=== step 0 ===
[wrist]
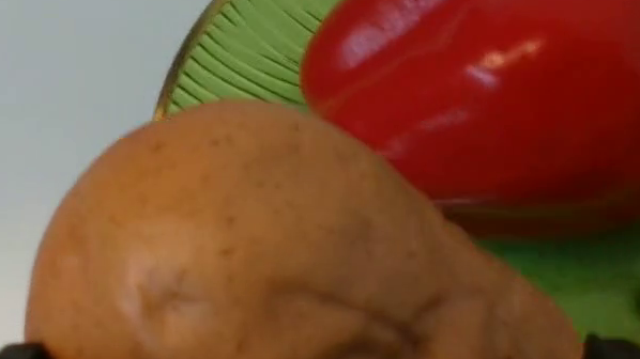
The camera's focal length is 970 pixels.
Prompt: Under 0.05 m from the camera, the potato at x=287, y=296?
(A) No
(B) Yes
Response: A

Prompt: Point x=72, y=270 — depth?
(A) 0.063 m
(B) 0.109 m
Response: B

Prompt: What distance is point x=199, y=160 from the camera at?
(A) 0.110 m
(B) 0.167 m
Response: A

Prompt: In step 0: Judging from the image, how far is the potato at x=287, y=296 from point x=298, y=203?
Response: 0.011 m.

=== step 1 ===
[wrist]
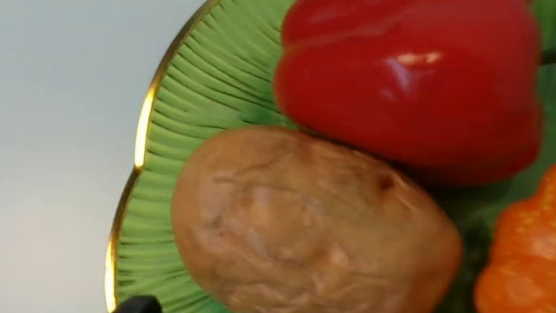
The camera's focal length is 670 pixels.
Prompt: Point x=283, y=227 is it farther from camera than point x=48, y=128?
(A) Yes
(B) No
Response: B

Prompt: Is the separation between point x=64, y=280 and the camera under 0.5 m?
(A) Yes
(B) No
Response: A

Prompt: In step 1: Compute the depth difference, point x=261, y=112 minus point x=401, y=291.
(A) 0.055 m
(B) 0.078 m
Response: A

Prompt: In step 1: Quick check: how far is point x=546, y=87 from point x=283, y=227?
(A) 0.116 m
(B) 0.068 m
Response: A

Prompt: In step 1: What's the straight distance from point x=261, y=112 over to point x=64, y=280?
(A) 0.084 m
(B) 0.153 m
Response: A

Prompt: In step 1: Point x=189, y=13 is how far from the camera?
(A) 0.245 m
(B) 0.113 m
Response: A

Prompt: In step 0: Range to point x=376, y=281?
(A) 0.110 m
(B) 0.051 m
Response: A

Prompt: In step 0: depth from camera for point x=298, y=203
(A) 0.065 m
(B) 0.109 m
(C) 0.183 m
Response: B

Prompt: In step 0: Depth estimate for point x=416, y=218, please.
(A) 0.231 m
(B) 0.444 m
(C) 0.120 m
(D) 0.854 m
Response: C

